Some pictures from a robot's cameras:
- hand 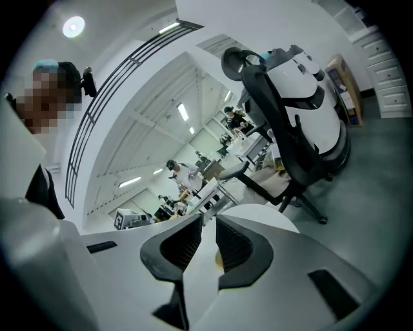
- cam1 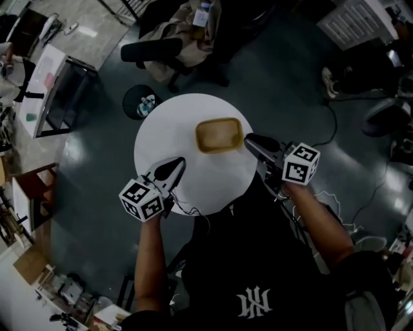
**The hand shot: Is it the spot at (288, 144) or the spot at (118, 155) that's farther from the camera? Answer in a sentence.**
The spot at (118, 155) sits farther back.

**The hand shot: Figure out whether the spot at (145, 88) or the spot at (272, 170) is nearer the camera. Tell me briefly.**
Going with the spot at (272, 170).

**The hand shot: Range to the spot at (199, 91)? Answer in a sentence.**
I'd estimate 302 centimeters.

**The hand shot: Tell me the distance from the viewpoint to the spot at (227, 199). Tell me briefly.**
160 centimeters, roughly.

